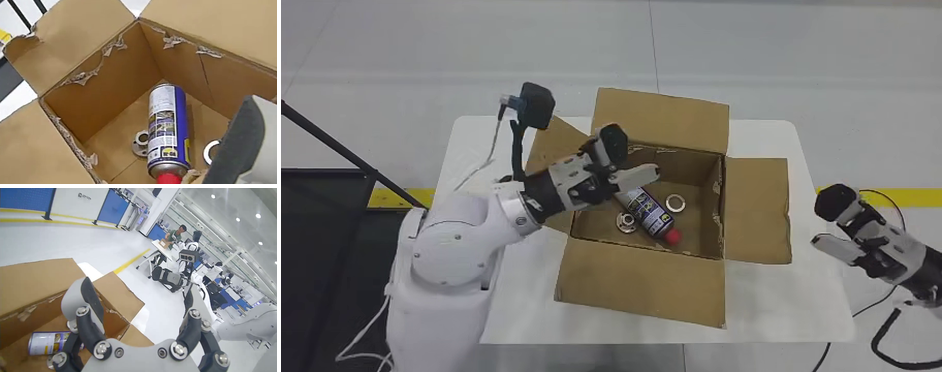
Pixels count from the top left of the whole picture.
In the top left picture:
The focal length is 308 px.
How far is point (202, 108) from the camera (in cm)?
54.8
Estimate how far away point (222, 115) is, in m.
0.522
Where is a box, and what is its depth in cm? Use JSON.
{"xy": [202, 17], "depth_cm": 45.7}
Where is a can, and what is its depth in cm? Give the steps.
Pixel: (167, 137)
Edge pixels: (147, 141), (189, 138)
Apparent size = sqrt((189 - 147)^2 + (141 - 138)^2) = 42 px
Physical size: about 6.4 cm
Depth = focal length * physical size / apparent size = 308 * 6.4 / 42 = 46.9 cm
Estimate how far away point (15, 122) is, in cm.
49.9
